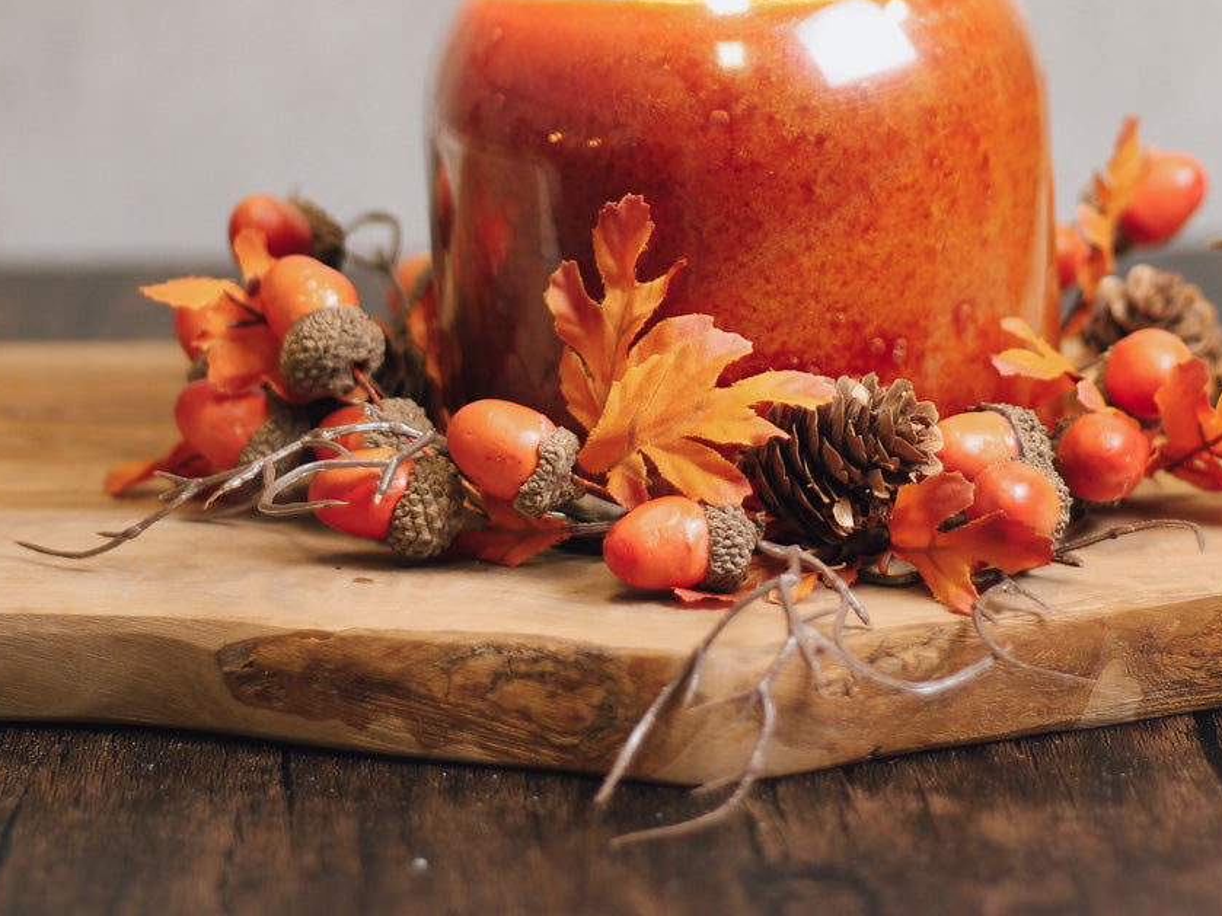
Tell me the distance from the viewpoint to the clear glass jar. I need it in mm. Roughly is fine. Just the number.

499

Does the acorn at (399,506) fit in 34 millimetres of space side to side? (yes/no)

yes

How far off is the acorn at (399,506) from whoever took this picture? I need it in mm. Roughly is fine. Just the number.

502

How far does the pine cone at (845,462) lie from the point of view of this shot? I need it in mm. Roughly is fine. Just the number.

486

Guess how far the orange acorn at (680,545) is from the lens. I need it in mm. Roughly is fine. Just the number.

476

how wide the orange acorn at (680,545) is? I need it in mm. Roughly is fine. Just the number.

16

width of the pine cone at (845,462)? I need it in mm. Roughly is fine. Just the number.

36

